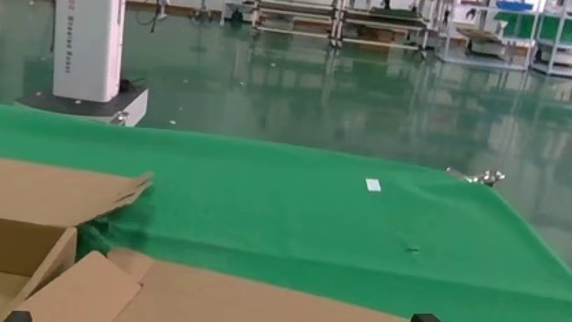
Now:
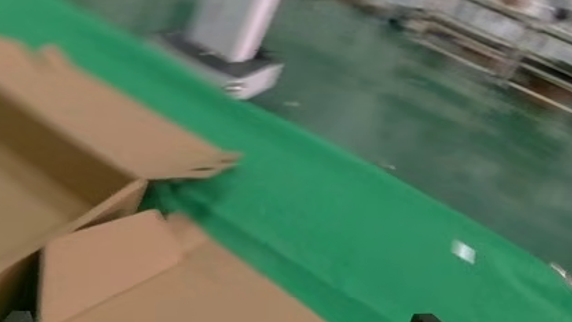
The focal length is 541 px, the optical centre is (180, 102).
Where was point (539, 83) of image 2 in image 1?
[366, 31]
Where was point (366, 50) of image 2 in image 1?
[216, 52]
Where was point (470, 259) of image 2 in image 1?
[377, 188]
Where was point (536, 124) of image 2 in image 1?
[377, 67]
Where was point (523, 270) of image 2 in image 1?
[421, 179]
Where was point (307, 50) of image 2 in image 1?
[164, 70]
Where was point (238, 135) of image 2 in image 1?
[141, 158]
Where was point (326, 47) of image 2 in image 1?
[180, 61]
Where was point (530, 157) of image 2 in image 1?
[382, 95]
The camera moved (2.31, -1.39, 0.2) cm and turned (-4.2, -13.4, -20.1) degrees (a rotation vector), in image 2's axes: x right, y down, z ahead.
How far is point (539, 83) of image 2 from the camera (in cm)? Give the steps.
Match in image 1: (366, 31)
Lens distortion: small
Corrected for the turn = (366, 31) rotated by (4.2, 13.4, 20.1) degrees = (546, 81)
Shift in x = 546 - 539 = 7 px, too small to triangulate
Depth by eye ≈ 545.0 cm
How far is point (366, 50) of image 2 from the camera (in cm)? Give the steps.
Match in image 1: (216, 52)
Lens distortion: small
Corrected for the turn = (216, 52) rotated by (4.2, 13.4, 20.1) degrees = (369, 48)
Shift in x = 369 - 366 = 3 px, too small to triangulate
Depth by eye ≈ 493.4 cm
